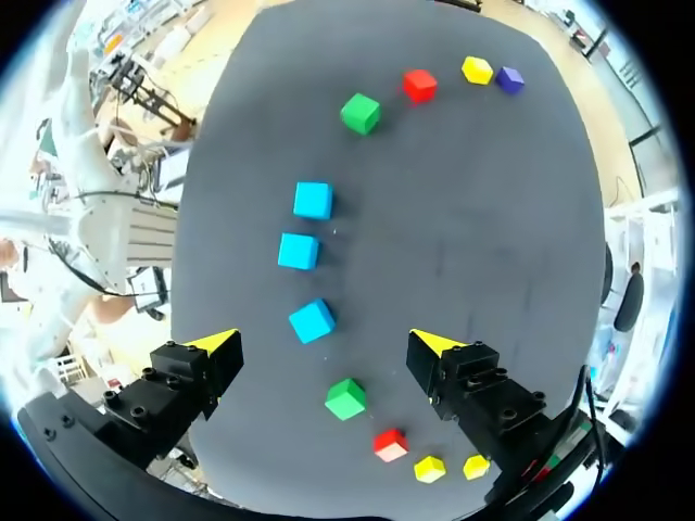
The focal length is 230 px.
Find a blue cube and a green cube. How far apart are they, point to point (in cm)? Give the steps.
Blue cube: at (312, 322), depth: about 19.9 cm
Green cube: at (361, 114), depth: about 20.2 cm
Offset across the image: about 20.9 cm
Depth offset = 20.2 - 19.9 = 0.3 cm
Total distance = sqrt(offset across the image^2 + depth offset^2) = sqrt(20.9^2 + 0.3^2) = 20.9 cm
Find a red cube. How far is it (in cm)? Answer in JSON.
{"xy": [418, 81], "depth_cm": 19.2}
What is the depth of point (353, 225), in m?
0.228
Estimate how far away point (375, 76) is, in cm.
23.0
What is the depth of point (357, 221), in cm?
22.7
